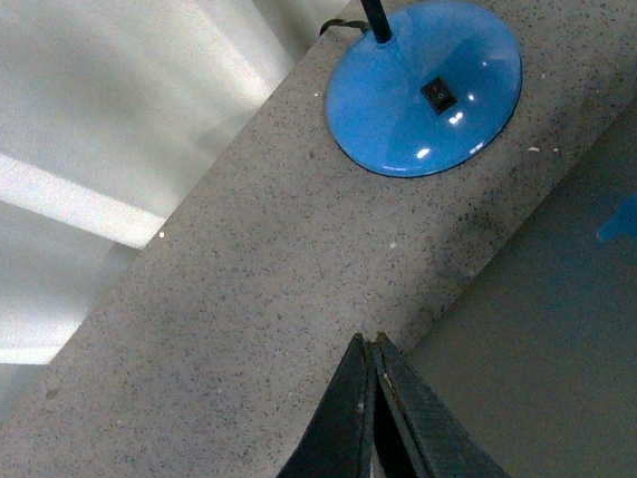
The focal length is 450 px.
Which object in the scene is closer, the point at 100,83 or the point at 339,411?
the point at 339,411

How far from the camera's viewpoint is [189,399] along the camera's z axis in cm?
32.9

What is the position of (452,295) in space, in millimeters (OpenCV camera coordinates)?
(83, 35, 274)

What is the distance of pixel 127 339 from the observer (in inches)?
14.64

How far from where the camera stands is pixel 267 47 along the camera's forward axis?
0.366m

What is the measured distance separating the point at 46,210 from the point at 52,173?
3.7 cm

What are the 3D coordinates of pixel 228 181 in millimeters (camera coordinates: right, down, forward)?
(-76, -49, 379)

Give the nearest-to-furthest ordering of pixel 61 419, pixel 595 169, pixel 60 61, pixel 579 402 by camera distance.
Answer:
pixel 579 402 → pixel 595 169 → pixel 60 61 → pixel 61 419

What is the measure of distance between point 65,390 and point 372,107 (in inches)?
13.78

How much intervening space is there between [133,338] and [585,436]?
0.327m

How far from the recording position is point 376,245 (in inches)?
12.04

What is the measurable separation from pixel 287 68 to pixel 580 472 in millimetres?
356

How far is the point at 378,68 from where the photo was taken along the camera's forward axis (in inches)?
12.55

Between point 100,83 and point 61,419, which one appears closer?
point 100,83

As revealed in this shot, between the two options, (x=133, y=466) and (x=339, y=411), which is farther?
(x=133, y=466)

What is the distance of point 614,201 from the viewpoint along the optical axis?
248mm

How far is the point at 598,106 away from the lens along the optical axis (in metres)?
0.274

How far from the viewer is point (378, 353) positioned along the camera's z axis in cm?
8.8

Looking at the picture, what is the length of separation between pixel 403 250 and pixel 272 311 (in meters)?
0.104

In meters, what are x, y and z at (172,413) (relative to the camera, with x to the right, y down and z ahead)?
(-0.110, 0.132, 0.331)

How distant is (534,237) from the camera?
26.1 centimetres

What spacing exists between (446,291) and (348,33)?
23.3 centimetres

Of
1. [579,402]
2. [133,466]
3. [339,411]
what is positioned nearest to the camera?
[339,411]
